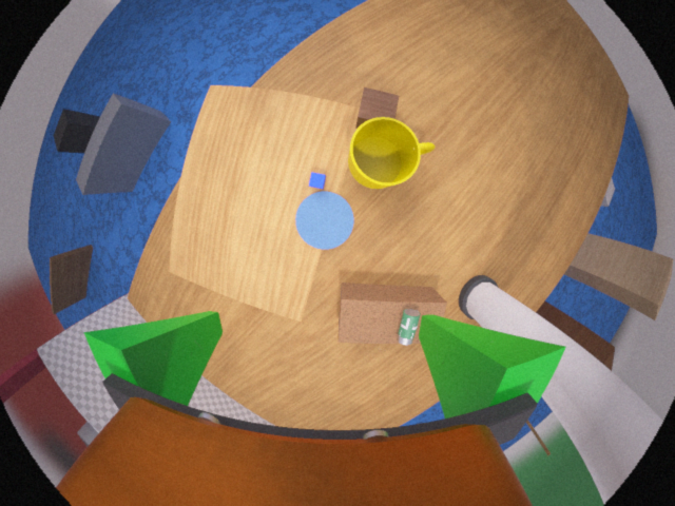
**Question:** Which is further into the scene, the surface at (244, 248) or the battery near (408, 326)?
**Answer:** the surface at (244, 248)

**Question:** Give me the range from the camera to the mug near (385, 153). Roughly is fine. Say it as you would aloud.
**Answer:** thirty-four centimetres

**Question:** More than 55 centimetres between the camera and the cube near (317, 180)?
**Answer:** no

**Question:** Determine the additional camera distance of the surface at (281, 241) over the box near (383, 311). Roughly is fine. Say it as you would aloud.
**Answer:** five centimetres

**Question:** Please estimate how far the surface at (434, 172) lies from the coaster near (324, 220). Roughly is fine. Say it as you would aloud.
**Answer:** twenty centimetres

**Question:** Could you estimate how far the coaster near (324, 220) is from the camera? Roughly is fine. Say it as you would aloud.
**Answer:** thirty-six centimetres

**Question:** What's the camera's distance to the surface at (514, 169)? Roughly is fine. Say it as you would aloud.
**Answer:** thirty-four centimetres

